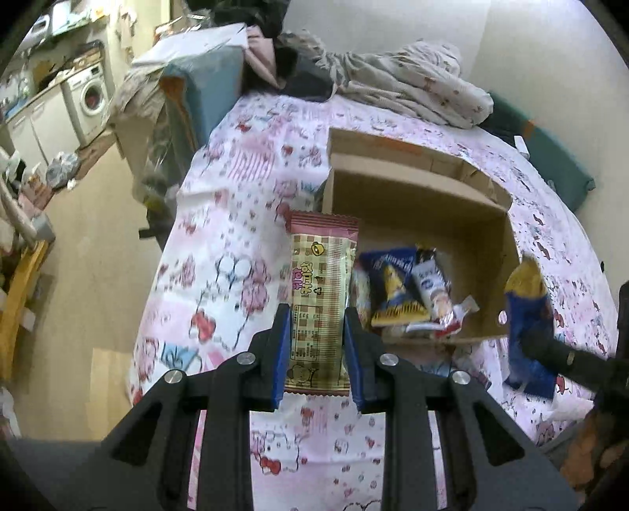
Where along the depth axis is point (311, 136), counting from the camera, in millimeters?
Around 551 millimeters.

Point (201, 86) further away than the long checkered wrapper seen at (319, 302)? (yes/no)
Yes.

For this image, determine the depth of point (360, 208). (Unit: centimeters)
The camera is 32.6 centimeters from point (360, 208).

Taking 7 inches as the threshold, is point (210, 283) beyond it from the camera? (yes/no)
Yes.

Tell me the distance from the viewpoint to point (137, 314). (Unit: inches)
That's 27.1 inches.

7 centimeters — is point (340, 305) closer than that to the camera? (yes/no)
No.

